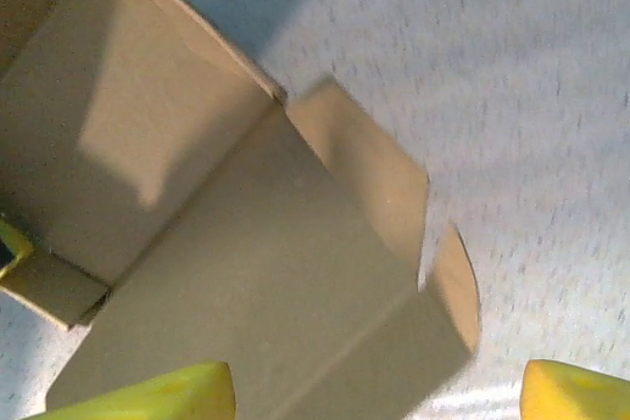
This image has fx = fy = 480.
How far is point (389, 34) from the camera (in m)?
0.34
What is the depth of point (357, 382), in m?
0.18
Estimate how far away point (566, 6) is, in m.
0.32
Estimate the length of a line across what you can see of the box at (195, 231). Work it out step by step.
Actual size: about 21.6 cm
Edges: (82, 398), (283, 102)
Apparent size = sqrt((283 - 82)^2 + (398 - 102)^2) = 358 px
